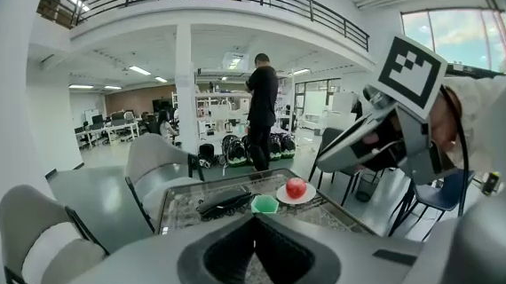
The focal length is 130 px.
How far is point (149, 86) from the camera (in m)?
4.927
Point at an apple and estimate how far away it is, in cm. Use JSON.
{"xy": [296, 186], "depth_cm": 46.9}
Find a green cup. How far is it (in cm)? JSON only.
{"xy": [264, 204], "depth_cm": 34.7}
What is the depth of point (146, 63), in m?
3.349
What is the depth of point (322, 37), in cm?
227.4
